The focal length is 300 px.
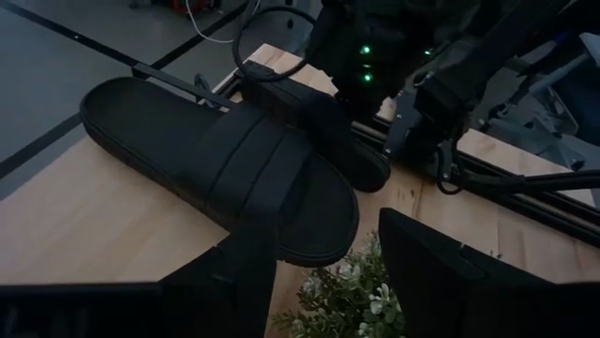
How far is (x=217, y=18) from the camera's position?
2288mm

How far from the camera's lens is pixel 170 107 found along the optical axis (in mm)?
283

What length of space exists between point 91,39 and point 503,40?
2274 mm

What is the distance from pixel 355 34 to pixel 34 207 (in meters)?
0.30

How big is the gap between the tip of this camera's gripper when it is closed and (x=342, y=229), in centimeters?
14.3

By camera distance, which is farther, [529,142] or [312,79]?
[529,142]

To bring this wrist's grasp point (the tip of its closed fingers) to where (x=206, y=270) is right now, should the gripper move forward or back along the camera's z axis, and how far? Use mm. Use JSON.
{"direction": "back", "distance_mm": 47}

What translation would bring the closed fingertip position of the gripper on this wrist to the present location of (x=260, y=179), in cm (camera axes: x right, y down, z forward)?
(-4.3, -1.3, 12.8)

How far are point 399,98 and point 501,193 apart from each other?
25.3 centimetres

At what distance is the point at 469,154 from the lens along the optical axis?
57.0cm

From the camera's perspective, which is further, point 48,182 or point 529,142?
point 529,142

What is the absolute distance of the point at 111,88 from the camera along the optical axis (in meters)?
0.29

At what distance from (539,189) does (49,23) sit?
2633mm

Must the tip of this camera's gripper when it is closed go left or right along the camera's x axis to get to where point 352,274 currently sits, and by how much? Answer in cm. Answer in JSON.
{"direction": "right", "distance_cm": 2.7}

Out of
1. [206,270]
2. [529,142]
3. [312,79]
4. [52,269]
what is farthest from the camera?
[529,142]

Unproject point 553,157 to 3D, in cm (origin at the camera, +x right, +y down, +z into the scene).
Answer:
(147.3, -8.4, 175.7)

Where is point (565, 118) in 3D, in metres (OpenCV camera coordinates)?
(1.384, -0.277, 1.574)

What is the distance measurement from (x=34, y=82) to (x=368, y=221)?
199.5 cm

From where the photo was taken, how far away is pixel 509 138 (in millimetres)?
1971

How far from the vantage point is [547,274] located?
0.46 meters

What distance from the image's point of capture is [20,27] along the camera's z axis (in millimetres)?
1844

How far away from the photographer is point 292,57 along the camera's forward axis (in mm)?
693

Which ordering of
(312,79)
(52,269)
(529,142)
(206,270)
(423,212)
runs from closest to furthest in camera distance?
(206,270) < (52,269) < (423,212) < (312,79) < (529,142)

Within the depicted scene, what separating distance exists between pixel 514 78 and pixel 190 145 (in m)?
2.37

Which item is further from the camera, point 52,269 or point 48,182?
point 48,182

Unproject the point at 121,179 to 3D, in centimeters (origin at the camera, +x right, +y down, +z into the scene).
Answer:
(-16.6, 0.7, 27.7)

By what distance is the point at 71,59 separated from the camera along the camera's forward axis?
1763mm
